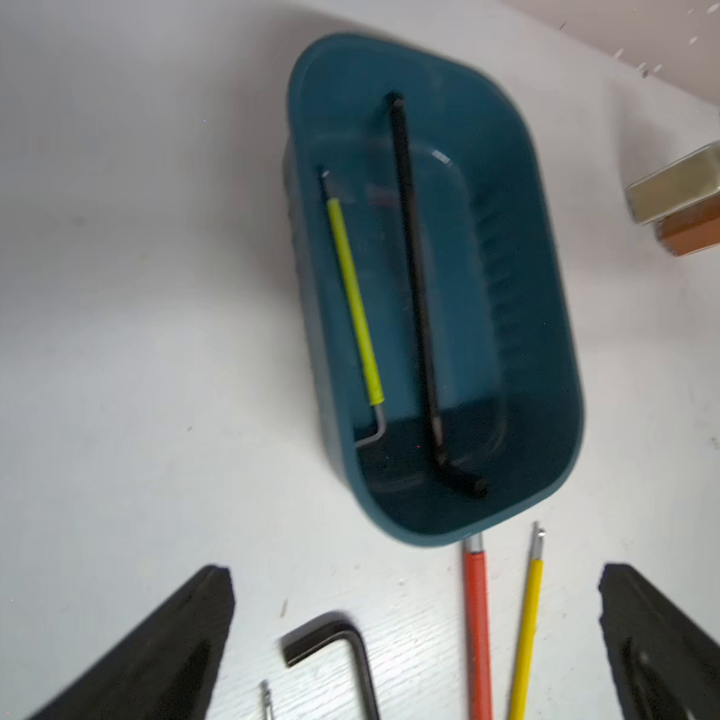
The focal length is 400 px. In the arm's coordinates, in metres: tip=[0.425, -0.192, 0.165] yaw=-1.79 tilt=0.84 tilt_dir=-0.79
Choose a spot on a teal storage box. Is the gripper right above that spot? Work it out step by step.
Teal storage box: pixel (503, 338)
Going straight down, the gripper lands at: (275, 503)
Gap right in the picture ≈ 0.154 m
Gap up in the picture ≈ 0.102 m
Picture right, in the arm's axes = (cos(yaw), sin(yaw)) = (cos(-1.79), sin(-1.79)) = (-0.217, -0.976)
Picture up, in the arm's axes = (-sin(yaw), cos(yaw)) = (0.976, -0.217)
Move = gap right * picture right + gap up * picture up = 0.154 * (-0.217, -0.976) + 0.102 * (0.976, -0.217) = (0.066, -0.172) m
New position = tip + move = (0.425, -0.192) + (0.066, -0.172) = (0.491, -0.364) m
Distance to move = sqrt(0.066^2 + (-0.172)^2) = 0.184 m
Lined up (within 0.02 m)? 0.184 >= 0.02, so no
